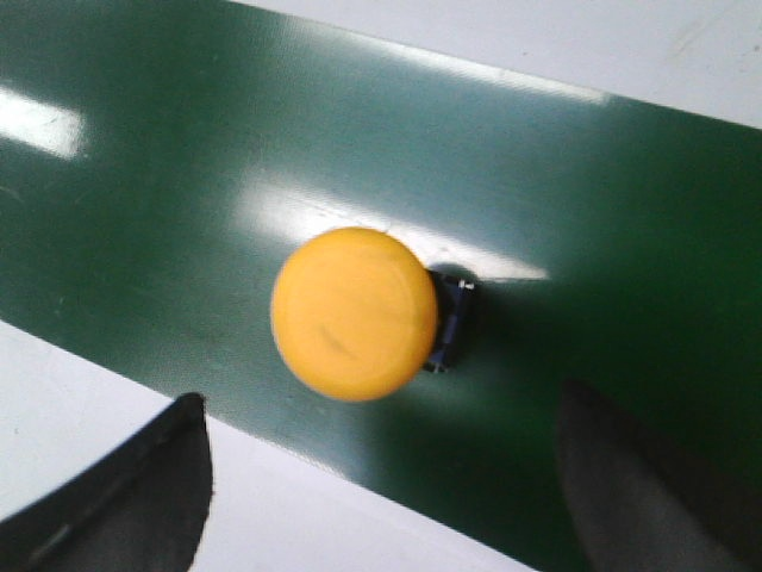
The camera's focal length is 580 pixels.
<question>the yellow button located at (x=353, y=310), width
Report lengths in inches.</question>
<answer>1.5 inches</answer>
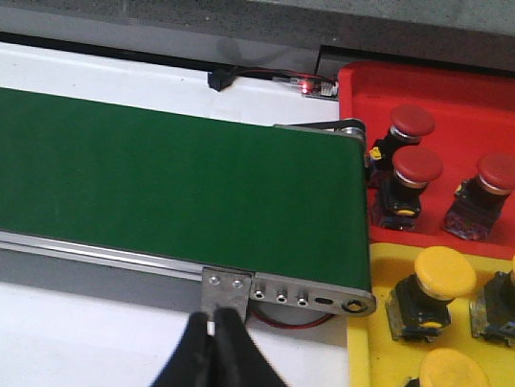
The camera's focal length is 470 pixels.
<question>the red button located at (x=414, y=120), width
Report lengths in inches.</question>
<answer>1.4 inches</answer>
